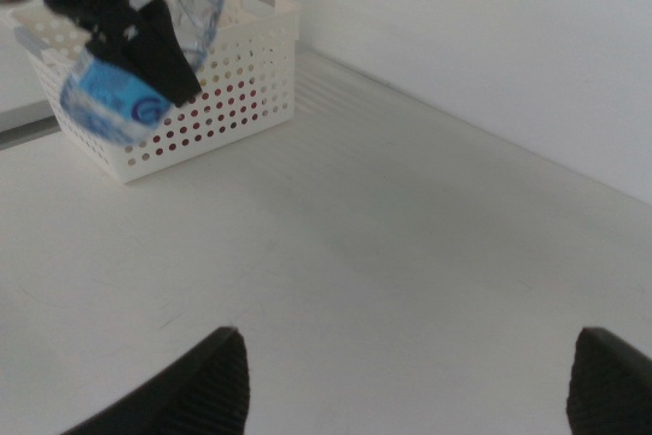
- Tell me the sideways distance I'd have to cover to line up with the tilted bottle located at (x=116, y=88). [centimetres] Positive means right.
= -18.1
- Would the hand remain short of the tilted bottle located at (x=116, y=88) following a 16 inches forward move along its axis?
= no
